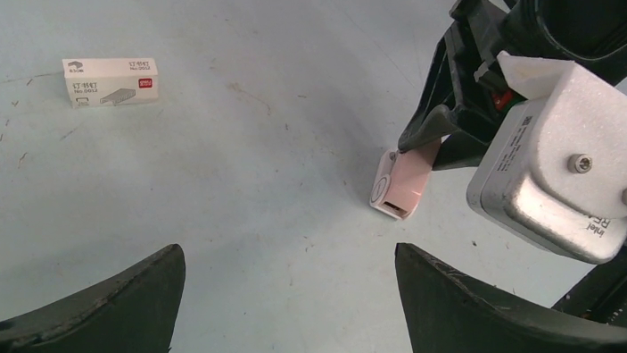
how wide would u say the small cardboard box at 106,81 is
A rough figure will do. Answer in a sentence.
A gripper closing on the small cardboard box at 106,81 needs an opening of about 3 cm.
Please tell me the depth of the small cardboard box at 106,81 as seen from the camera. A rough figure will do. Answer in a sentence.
The distance from the camera to the small cardboard box at 106,81 is 24 cm.
